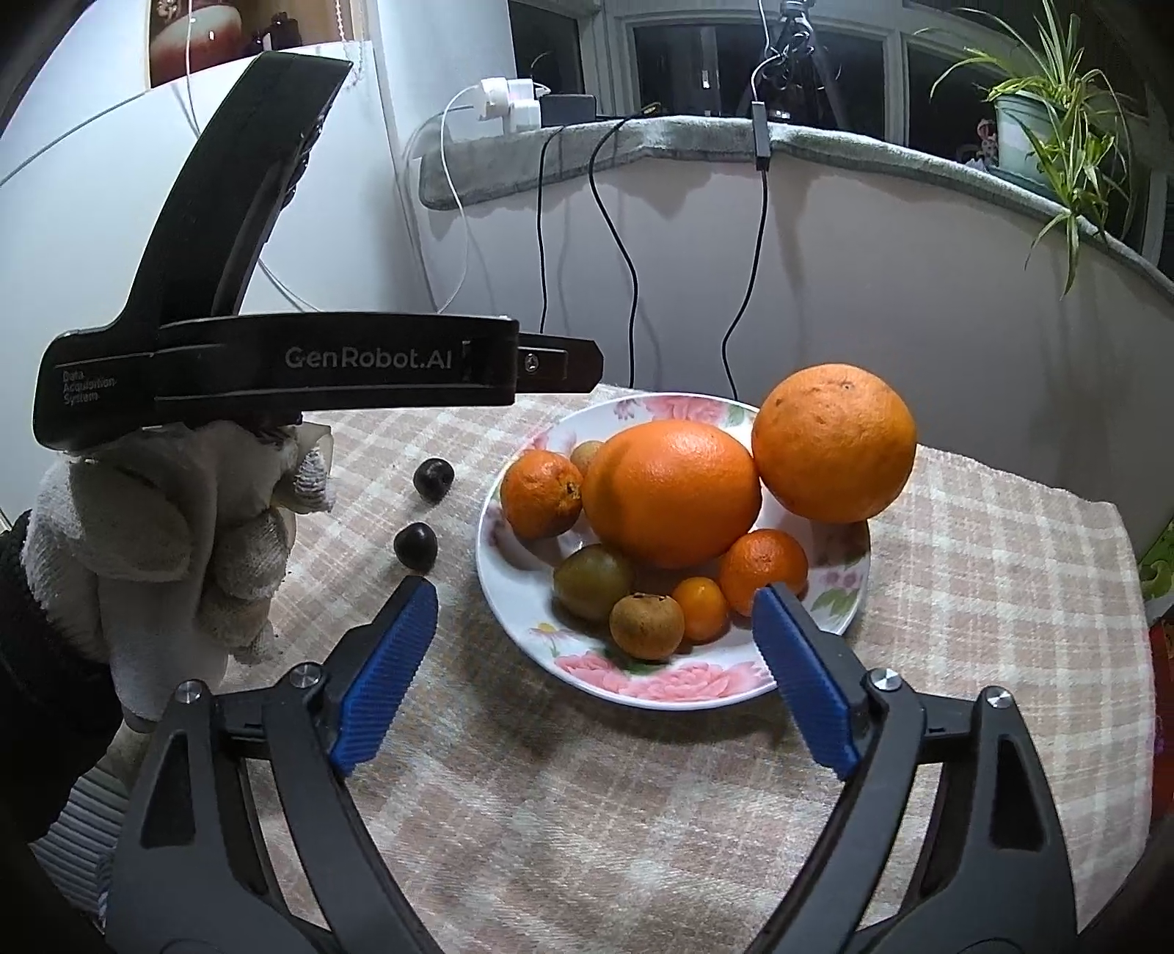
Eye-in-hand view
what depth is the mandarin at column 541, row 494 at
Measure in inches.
7.4 in
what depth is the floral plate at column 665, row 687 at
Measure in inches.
5.5 in
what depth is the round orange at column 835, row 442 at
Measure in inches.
5.7 in
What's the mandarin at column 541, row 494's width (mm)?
36 mm
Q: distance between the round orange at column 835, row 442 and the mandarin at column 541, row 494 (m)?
0.117 m
